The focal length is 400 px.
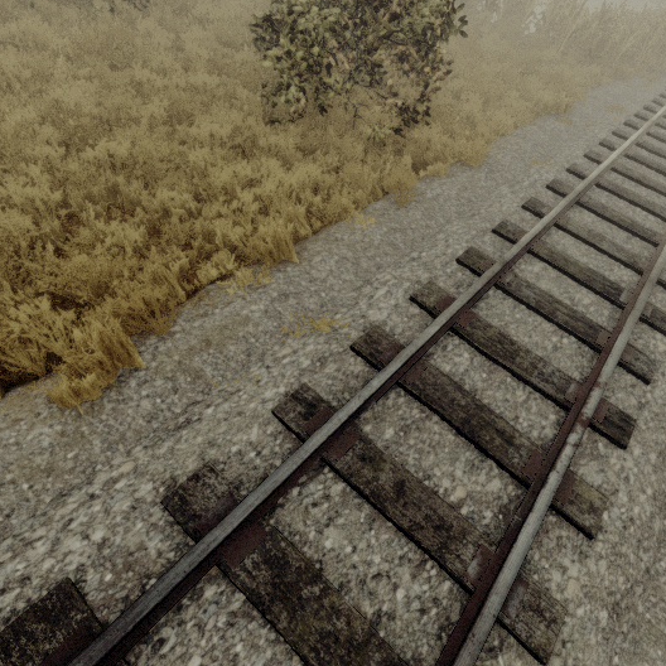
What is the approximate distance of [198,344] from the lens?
3.83 metres

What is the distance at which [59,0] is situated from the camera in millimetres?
9552

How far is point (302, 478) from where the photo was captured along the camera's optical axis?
9.86ft

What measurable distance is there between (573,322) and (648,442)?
4.79 feet

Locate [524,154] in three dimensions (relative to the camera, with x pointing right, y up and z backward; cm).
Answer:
(377, 349, -785)

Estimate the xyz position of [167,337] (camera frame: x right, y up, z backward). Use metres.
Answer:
(-1.55, -0.05, -3.88)

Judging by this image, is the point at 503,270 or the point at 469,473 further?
the point at 503,270

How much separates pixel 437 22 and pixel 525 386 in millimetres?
6236

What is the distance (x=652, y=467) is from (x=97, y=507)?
4.57 m

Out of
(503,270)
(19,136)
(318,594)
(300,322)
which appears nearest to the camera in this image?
(318,594)

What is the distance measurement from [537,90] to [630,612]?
12747mm

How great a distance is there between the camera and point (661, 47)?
1438 centimetres

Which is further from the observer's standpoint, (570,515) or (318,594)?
(570,515)

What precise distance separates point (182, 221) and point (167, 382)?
2.98m

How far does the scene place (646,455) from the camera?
3.60 metres

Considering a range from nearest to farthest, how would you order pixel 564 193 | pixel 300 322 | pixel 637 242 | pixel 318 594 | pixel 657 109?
pixel 318 594 → pixel 300 322 → pixel 637 242 → pixel 564 193 → pixel 657 109

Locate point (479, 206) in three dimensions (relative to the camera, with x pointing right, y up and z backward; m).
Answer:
(2.29, 1.96, -6.21)

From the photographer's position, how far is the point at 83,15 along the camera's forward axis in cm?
928

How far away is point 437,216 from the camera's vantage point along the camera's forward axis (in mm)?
5904

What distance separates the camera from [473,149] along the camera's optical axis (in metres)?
6.91

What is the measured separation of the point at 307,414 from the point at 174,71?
784 centimetres

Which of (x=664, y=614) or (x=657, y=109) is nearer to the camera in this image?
(x=664, y=614)

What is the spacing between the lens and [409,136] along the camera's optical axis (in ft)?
26.1
